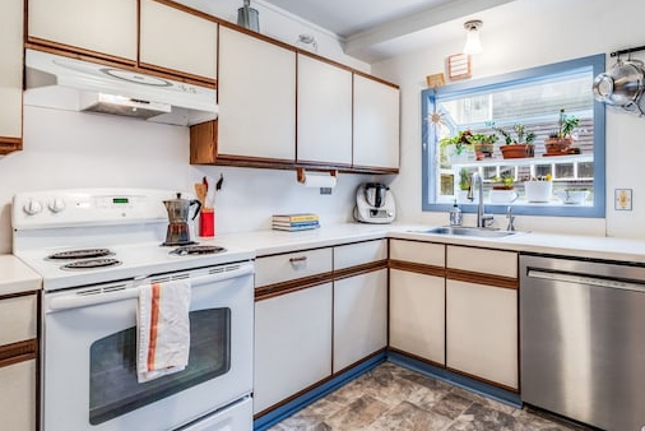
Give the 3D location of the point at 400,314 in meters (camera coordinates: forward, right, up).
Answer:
(2.62, 0.53, -0.66)

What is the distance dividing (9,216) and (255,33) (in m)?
1.47

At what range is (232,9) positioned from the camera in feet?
8.34

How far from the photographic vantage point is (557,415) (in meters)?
1.93

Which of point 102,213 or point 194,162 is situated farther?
point 194,162

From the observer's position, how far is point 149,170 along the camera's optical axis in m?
2.17

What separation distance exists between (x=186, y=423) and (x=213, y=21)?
189 centimetres

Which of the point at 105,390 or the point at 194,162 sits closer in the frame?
the point at 105,390

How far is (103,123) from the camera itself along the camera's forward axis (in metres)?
2.01

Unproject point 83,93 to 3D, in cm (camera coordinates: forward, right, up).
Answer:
(177, -101, 52)

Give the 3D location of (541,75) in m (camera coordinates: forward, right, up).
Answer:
(2.53, 1.45, 0.93)

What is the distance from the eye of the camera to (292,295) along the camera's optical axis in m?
2.07

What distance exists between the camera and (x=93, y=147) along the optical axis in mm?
1984

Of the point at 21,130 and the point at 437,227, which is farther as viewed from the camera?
the point at 437,227

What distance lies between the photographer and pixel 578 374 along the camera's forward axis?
184cm

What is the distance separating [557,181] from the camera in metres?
2.59

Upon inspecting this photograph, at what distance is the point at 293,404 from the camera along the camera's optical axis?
2.11 m

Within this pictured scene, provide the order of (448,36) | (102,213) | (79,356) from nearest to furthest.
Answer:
(79,356)
(102,213)
(448,36)

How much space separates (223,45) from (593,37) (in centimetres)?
218

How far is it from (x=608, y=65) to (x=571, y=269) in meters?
1.32

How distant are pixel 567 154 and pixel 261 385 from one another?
7.53 feet

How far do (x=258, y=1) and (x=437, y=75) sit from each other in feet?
4.56

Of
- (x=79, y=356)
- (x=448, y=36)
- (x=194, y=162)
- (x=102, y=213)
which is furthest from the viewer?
(x=448, y=36)
